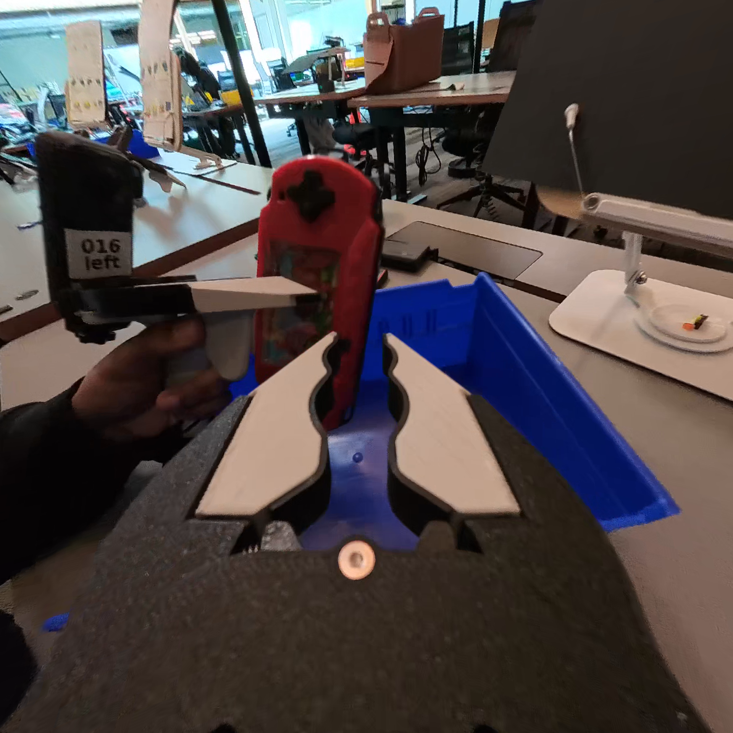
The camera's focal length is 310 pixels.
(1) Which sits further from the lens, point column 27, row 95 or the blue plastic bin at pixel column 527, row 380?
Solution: point column 27, row 95
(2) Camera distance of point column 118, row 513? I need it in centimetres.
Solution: 27.3 centimetres
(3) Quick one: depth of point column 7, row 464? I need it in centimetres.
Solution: 21.4 centimetres
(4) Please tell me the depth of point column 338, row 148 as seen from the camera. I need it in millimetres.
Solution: 3437 millimetres
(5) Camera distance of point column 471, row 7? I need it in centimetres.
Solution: 431.9 centimetres
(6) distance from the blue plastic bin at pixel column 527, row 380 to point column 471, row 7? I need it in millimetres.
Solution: 6645 millimetres
